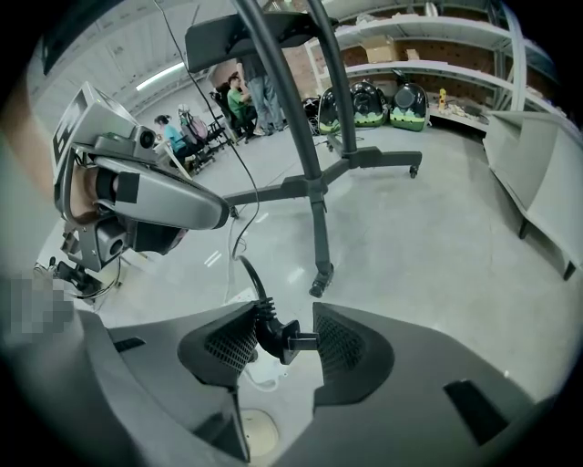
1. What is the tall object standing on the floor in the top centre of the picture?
It is a dark grey metal stand with legs on wheels.
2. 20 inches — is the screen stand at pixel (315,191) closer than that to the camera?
Yes.
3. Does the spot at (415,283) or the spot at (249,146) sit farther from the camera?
spot at (249,146)
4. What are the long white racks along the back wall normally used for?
Storing things
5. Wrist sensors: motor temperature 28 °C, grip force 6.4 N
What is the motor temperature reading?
28 °C
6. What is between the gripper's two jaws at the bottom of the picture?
A black connector on a cable
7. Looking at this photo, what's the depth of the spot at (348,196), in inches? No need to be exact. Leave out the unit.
20
